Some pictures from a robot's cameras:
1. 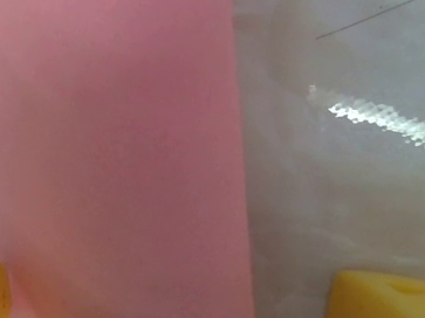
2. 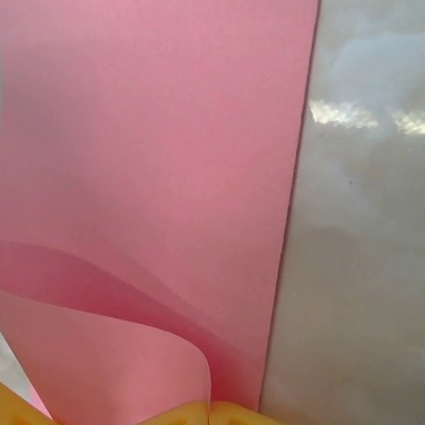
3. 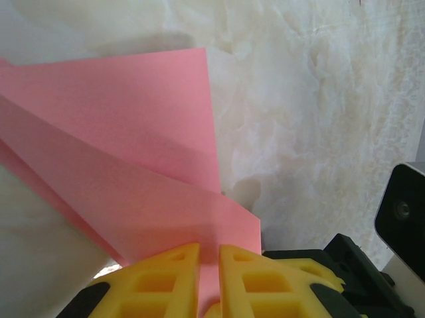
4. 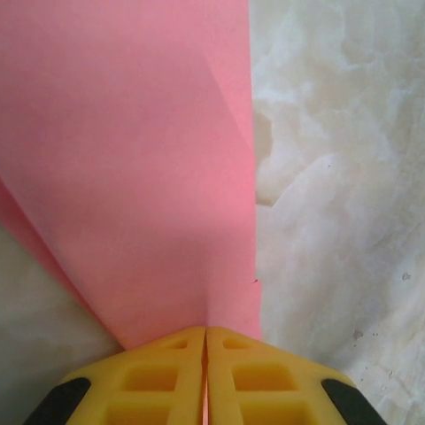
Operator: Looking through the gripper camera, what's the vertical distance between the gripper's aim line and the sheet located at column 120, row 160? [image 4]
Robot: Up by 5.2 cm.
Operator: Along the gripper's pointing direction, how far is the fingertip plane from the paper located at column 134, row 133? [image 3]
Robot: 1.3 cm.
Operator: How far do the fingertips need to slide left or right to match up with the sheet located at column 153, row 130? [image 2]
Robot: Left by 1.2 cm.
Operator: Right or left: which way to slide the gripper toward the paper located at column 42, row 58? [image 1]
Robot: Left.
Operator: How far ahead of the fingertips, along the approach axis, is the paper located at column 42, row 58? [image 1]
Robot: 1.1 cm.
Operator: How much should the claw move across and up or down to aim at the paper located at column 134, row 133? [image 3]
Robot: Left by 2.6 cm / up by 4.2 cm.
